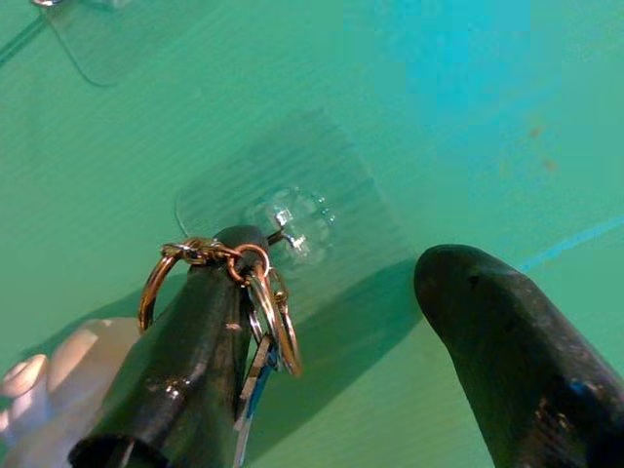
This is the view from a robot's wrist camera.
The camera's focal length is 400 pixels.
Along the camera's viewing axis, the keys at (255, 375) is 8.8 cm out.
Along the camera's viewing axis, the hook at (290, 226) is 9.9 cm out.
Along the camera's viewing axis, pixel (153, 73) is 10.1 cm out.
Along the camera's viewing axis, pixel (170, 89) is 10.1 cm out.
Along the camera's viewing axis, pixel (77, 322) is 11.6 cm out.
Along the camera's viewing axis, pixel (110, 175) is 10.9 cm out.
